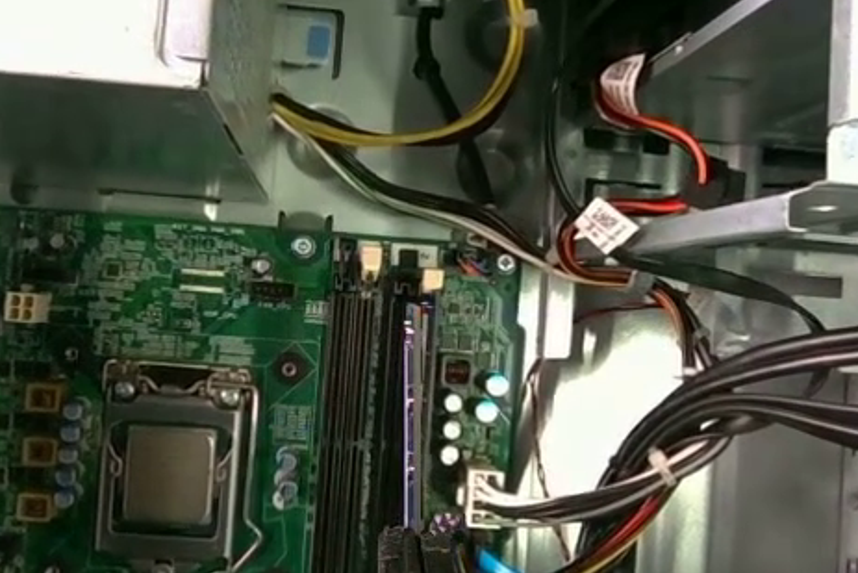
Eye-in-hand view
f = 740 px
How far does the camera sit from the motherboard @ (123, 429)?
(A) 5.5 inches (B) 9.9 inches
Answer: B
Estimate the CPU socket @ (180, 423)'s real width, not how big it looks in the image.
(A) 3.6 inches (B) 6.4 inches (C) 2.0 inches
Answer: C
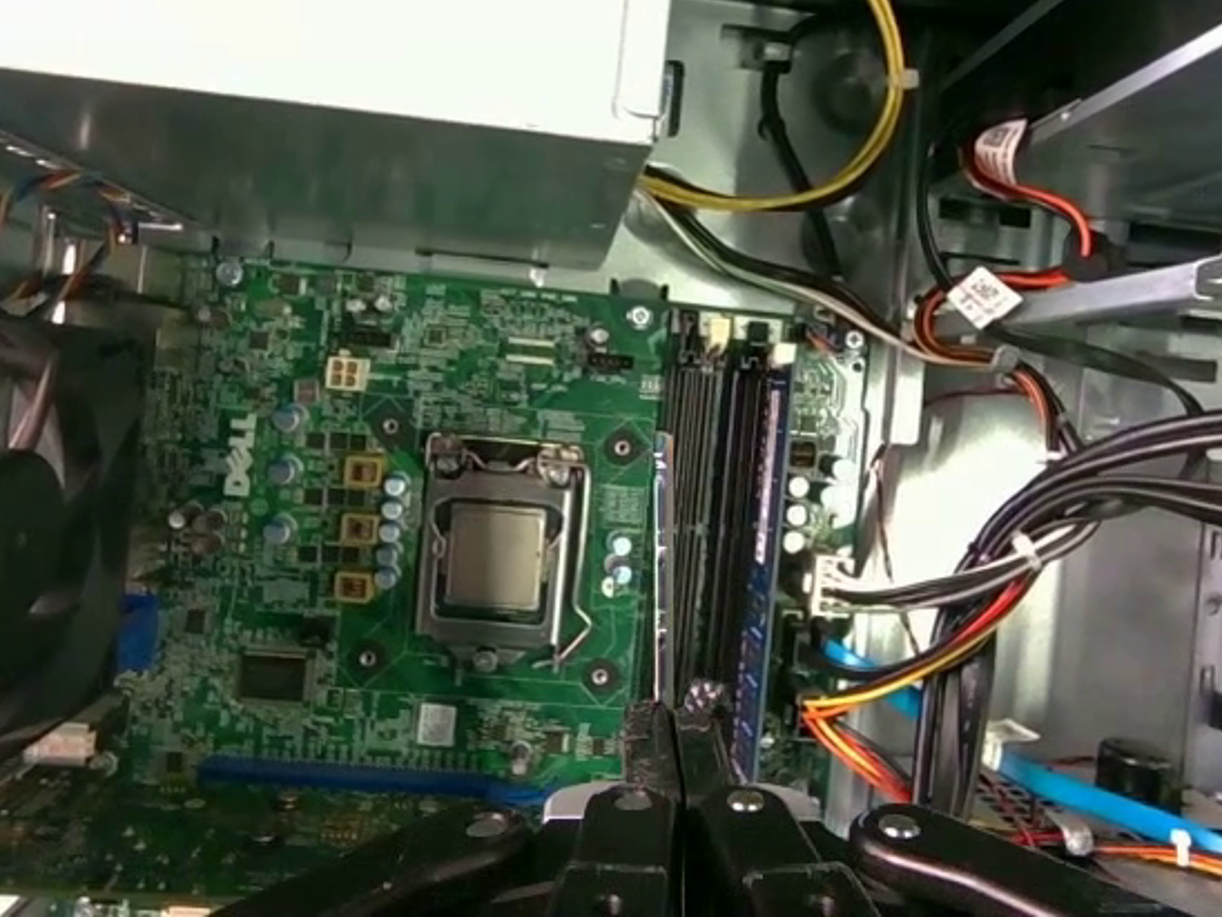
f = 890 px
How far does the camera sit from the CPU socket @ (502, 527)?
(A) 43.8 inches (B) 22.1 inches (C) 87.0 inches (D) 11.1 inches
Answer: D
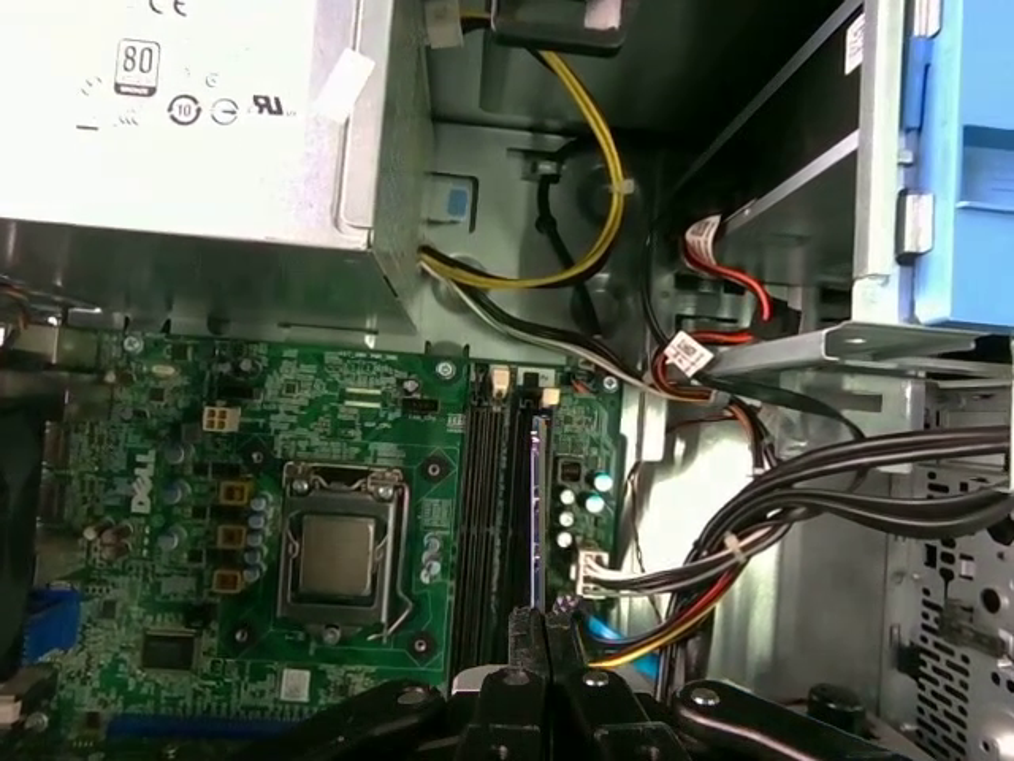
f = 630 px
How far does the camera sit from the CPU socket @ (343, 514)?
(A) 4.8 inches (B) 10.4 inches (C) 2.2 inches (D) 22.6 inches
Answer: B
